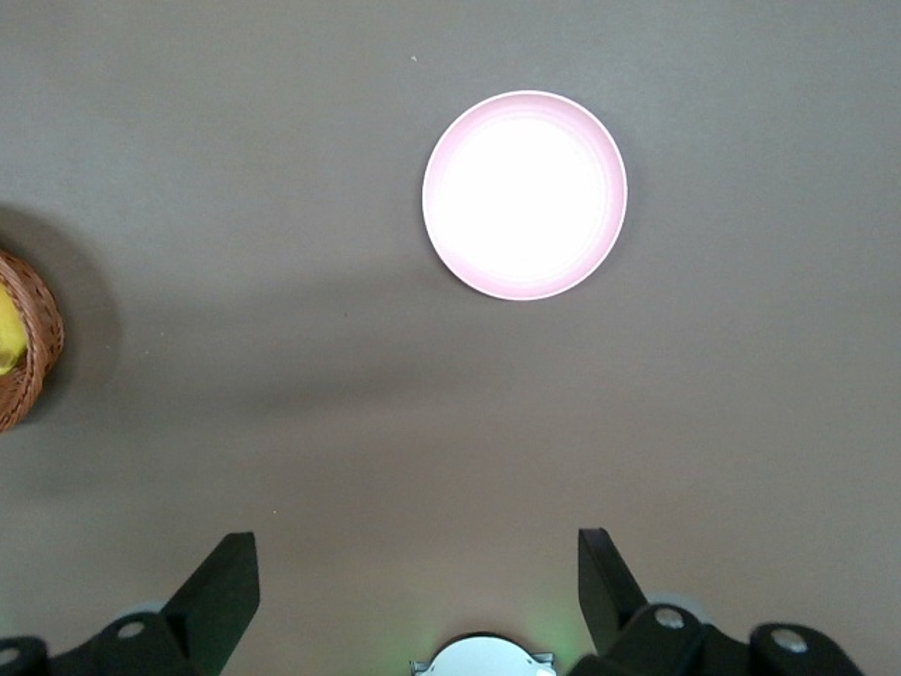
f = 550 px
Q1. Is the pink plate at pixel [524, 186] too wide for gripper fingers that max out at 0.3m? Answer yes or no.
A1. no

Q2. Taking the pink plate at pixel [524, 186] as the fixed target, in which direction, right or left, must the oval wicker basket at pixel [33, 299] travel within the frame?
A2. right

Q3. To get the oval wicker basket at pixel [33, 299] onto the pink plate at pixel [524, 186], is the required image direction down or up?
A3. up

